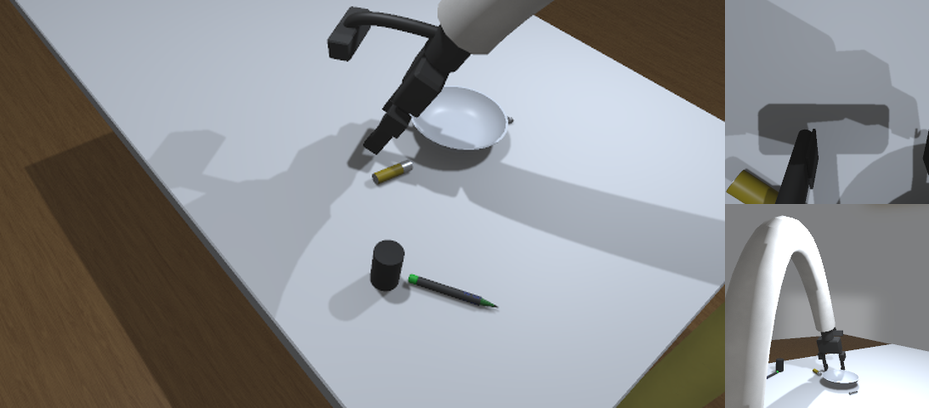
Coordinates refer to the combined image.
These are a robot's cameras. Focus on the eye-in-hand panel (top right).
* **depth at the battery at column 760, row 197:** 133 millimetres
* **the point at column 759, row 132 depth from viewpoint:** 142 millimetres
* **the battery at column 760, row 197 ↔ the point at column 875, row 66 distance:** 100 millimetres
